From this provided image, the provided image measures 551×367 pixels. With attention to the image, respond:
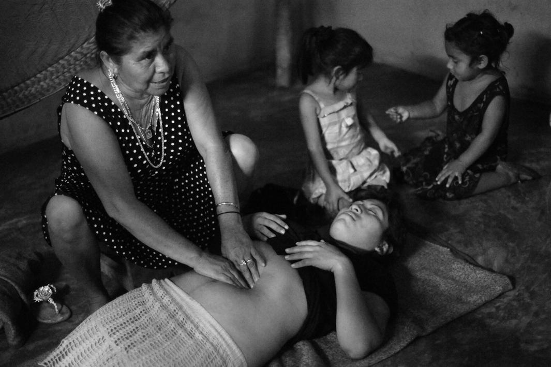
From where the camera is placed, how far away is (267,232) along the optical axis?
1997mm

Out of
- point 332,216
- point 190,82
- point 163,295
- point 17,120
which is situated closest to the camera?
point 163,295

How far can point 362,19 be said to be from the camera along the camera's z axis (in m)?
4.29

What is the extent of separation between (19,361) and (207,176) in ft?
2.79

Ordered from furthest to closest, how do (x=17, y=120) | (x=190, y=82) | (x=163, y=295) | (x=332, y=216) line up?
1. (x=17, y=120)
2. (x=332, y=216)
3. (x=190, y=82)
4. (x=163, y=295)

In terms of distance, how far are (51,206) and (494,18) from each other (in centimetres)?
192

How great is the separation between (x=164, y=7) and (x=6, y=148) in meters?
1.75

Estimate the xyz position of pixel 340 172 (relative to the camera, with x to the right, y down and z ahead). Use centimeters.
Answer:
(28, -5, 256)

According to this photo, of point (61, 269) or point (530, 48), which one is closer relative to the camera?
point (61, 269)

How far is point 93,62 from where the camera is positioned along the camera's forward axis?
210cm

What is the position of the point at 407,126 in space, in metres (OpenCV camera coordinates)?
(0.75, -0.32, 3.37)

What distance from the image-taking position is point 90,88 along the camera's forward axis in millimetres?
1780

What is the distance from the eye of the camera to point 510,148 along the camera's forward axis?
9.82 feet

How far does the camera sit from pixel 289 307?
1.72 m

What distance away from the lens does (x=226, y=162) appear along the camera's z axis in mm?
2039

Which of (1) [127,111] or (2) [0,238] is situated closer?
(1) [127,111]

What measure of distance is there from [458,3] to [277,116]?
1307 mm

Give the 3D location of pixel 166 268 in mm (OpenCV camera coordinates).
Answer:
(-406, 317, 2219)

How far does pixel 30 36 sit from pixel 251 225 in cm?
98

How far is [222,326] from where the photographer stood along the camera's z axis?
161 centimetres

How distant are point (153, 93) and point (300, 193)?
3.31 ft

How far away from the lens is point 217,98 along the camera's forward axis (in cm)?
394
